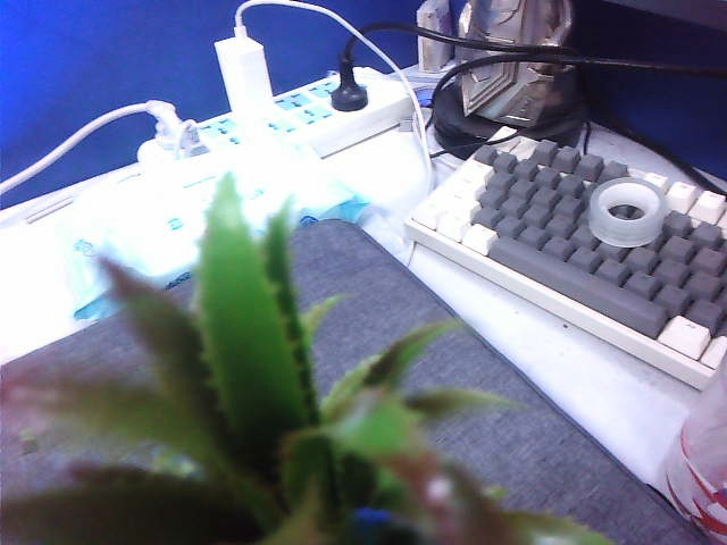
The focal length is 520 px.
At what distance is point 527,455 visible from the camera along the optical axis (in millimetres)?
262

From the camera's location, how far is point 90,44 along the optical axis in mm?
457

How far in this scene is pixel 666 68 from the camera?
14.57 inches

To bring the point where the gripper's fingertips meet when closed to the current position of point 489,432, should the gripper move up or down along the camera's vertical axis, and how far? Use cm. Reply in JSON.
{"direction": "down", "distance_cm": 4.8}

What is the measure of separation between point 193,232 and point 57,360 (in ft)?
0.38

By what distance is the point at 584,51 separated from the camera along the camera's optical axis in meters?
0.49

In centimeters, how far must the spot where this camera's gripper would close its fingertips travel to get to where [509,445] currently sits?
19.7

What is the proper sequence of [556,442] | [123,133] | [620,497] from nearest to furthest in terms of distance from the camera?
[620,497]
[556,442]
[123,133]

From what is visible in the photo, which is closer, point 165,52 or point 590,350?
point 590,350

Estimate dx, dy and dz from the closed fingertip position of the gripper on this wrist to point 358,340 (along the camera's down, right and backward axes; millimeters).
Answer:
(6, 2, -224)

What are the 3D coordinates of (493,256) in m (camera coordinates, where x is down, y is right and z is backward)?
(-0.011, 0.088, -0.367)

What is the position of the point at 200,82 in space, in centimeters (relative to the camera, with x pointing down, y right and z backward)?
(-19.3, -17.4, -53.2)

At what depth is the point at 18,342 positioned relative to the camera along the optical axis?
365mm

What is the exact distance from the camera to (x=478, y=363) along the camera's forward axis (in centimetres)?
30.3

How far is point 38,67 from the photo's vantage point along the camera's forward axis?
0.44 metres

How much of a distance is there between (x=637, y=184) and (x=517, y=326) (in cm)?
12.4

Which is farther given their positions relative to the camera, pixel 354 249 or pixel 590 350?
pixel 354 249

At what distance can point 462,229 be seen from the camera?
38.6cm

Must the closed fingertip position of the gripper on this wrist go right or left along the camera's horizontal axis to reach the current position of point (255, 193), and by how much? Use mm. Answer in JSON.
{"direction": "left", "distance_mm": 80}

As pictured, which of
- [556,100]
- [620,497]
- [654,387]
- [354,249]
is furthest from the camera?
[556,100]

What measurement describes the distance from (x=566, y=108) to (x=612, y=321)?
9.65 inches

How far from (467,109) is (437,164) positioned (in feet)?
0.19

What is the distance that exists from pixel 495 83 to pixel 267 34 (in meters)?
0.25

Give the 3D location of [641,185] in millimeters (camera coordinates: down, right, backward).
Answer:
(-57, 180, -345)

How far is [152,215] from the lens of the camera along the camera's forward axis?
1.247 ft

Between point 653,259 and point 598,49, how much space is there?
253mm

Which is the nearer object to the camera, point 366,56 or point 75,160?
point 75,160
